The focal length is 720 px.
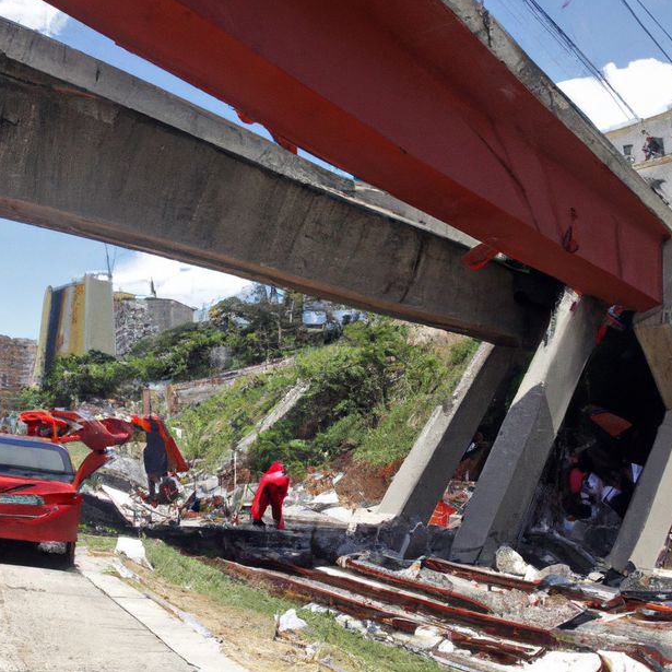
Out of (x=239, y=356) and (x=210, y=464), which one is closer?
(x=210, y=464)

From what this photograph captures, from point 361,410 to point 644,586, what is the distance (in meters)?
11.5

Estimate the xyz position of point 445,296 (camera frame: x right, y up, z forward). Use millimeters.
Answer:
(1764, 635, 11686)

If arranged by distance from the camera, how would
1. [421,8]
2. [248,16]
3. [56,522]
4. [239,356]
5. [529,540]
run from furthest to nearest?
[239,356]
[529,540]
[56,522]
[421,8]
[248,16]

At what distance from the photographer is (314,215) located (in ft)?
30.9

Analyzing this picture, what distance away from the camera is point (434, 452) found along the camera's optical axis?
13.2 metres

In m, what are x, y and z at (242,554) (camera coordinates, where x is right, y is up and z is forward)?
(-1.40, -3.25, 10.77)

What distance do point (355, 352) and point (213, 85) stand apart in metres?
16.1

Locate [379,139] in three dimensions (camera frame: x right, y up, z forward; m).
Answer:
(0.36, 1.61, 5.92)

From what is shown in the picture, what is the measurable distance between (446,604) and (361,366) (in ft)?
42.1

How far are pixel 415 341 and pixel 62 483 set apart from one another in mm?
14187

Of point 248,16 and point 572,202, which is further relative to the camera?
point 572,202

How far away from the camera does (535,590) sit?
8.32 meters

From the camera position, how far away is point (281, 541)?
1104 cm

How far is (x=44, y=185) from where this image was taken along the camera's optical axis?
709 cm

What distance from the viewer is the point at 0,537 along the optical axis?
24.1 ft

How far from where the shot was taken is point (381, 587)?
8.42 m

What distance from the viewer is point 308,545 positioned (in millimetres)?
10901

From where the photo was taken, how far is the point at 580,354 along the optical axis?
11.5 metres

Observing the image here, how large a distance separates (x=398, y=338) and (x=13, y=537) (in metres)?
15.2

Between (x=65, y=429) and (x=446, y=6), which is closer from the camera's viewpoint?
(x=446, y=6)

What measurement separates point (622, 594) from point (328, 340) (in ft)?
81.3

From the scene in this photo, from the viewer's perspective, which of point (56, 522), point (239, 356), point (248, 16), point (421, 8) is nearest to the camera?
point (248, 16)
